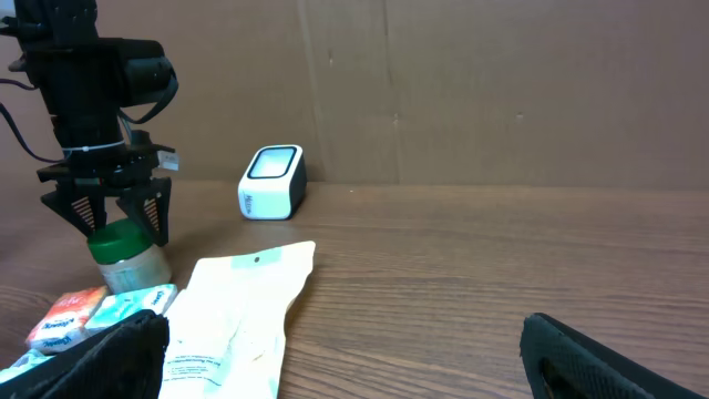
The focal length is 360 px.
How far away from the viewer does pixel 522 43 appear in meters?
0.50

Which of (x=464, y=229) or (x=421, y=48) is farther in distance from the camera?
(x=421, y=48)

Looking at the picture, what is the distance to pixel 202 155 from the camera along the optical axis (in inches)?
31.90

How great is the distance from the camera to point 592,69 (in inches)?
19.03

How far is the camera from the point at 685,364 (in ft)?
0.89

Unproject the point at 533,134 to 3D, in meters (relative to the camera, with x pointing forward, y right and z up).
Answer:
(0.544, 0.277, 0.096)

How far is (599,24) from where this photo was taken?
0.46 meters

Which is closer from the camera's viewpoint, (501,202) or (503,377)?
(503,377)

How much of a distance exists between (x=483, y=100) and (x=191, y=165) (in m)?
0.65

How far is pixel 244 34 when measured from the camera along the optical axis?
2.107 feet

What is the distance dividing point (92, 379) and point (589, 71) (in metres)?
0.60

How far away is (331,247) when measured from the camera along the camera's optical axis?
484 millimetres

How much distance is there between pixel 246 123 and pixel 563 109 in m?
0.56

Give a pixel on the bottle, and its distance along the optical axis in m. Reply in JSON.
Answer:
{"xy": [131, 257], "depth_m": 0.402}

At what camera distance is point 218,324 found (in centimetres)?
33.6

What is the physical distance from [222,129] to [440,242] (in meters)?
0.52

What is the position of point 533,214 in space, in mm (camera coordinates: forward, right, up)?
(496, 252, -23)

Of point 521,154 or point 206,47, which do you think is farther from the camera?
point 206,47
